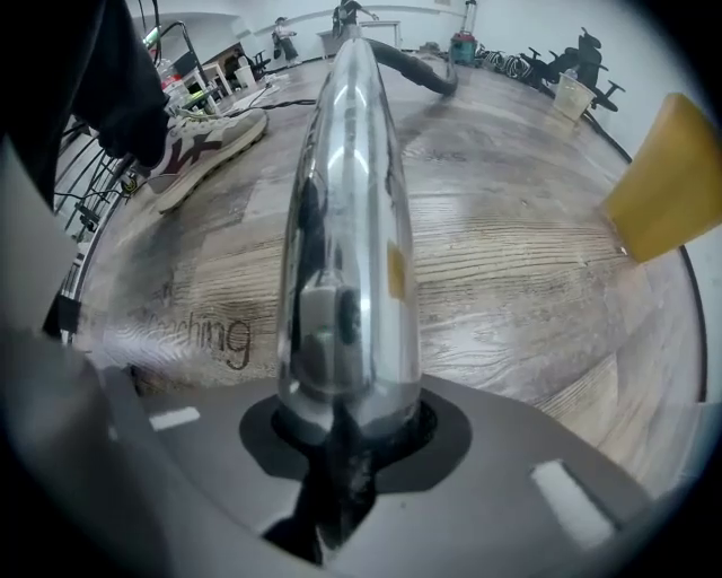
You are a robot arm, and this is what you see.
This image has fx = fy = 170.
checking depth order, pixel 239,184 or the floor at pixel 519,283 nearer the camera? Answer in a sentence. The floor at pixel 519,283 is closest.
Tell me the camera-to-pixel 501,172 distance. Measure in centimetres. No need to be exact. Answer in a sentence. The camera is 15 cm from pixel 501,172.
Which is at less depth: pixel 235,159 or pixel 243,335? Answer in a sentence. Pixel 243,335 is nearer.
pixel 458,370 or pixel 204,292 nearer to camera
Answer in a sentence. Pixel 458,370 is the nearer one.
